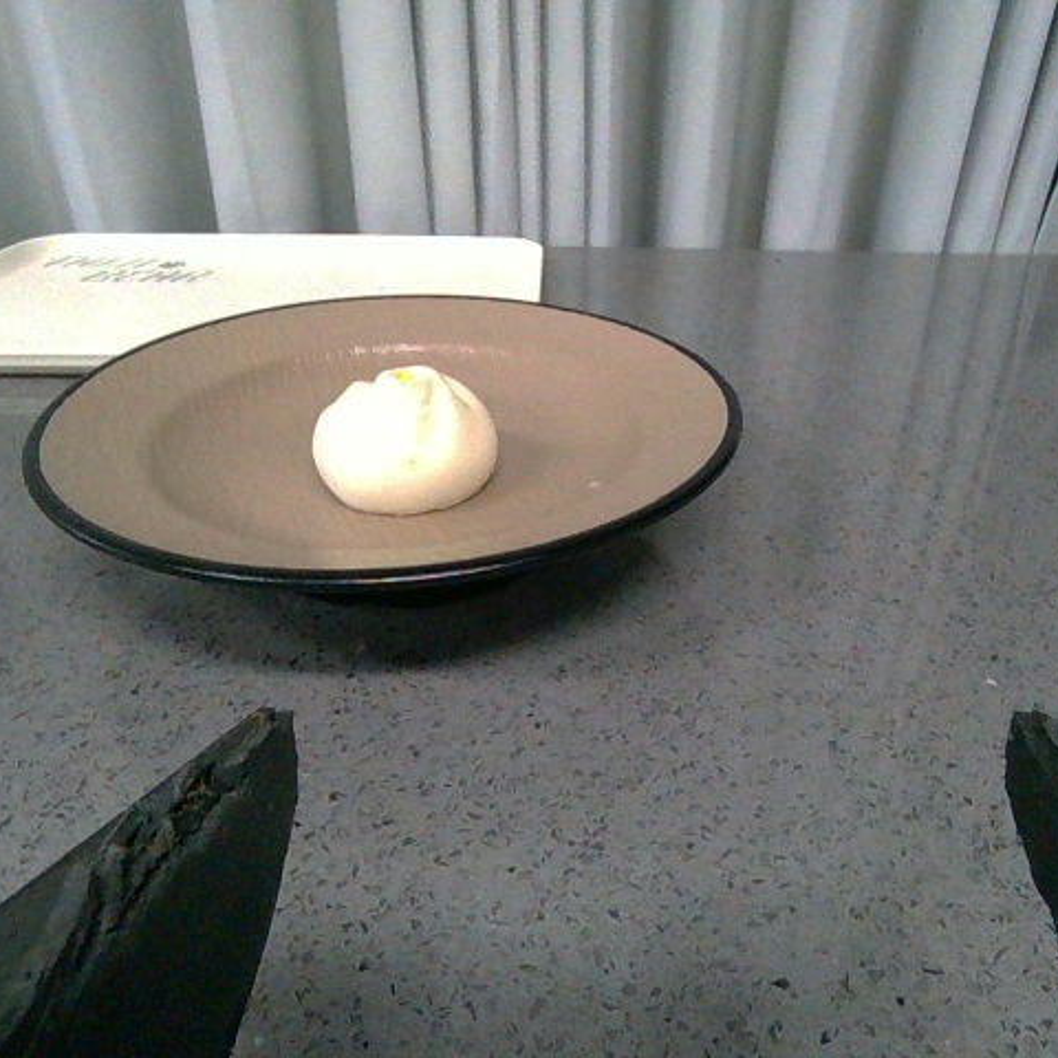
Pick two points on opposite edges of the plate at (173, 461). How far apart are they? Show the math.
Actual size ≈ 20.5 cm
Opposite edges: (27, 444), (735, 444)
Apparent size = 735 - 27 = 708 px
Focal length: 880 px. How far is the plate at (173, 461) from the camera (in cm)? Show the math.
Distance from the camera = focal length × actual size / apparent size = 880 × 20.5 / 708 = 25.5 cm
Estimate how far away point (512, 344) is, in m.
0.36
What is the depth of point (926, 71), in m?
0.65
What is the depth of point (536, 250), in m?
0.64
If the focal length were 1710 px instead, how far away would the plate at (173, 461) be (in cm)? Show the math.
Distance from the camera = focal length × actual size / apparent size = 1710 × 20.5 / 708 = 49.5 cm
